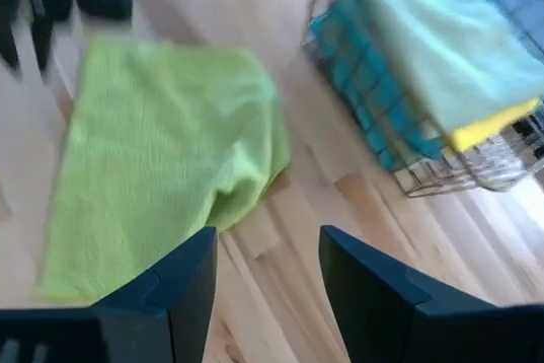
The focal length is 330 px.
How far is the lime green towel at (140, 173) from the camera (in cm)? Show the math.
Real span ~ 21.8 cm
Edges: (61, 162), (264, 190)
Span in pixels = sqrt((264 - 61)**2 + (190 - 162)**2) = 205 px
Distance = focal length * real span / span in pixels = 330 * 21.8 / 205 = 35.1 cm
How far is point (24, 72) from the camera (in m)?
0.37
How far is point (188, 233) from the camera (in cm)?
34.0
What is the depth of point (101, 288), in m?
0.31
